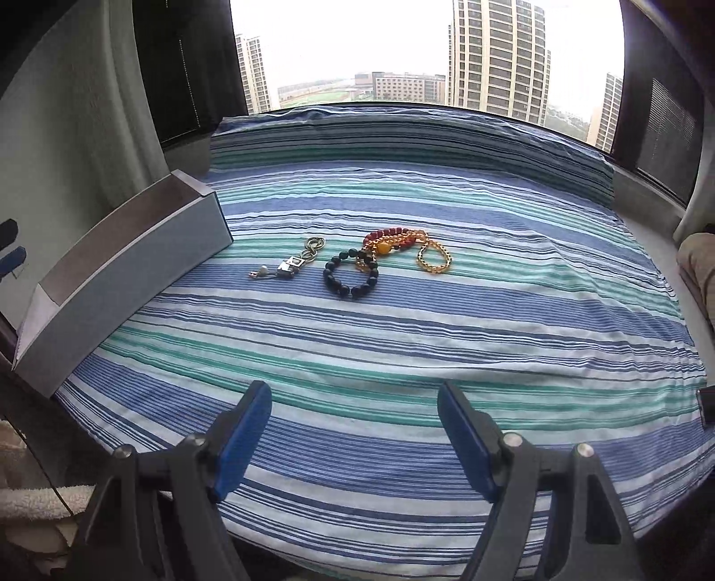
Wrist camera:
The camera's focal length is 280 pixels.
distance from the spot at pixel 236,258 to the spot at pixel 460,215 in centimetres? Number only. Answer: 38.0
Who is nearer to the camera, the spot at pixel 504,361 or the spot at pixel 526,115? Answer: spot at pixel 504,361
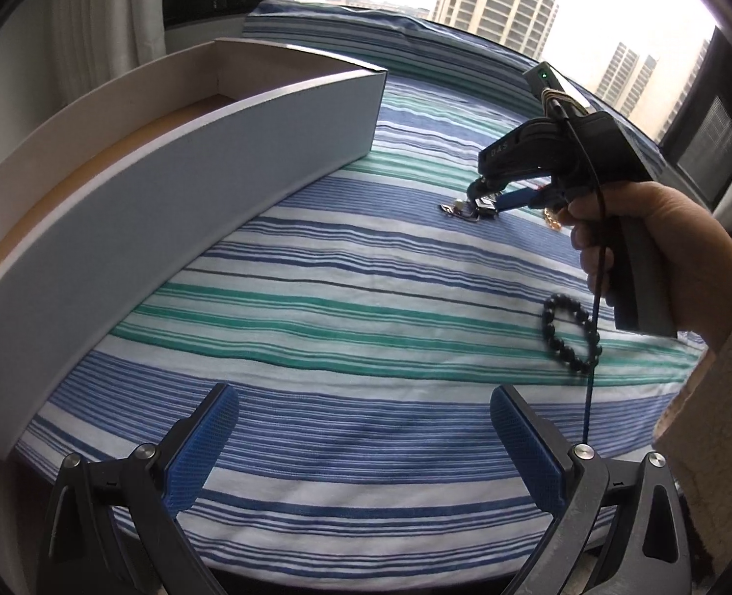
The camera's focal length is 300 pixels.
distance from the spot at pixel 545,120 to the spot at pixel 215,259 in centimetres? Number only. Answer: 26.3
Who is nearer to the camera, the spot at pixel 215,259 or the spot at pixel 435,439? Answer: spot at pixel 435,439
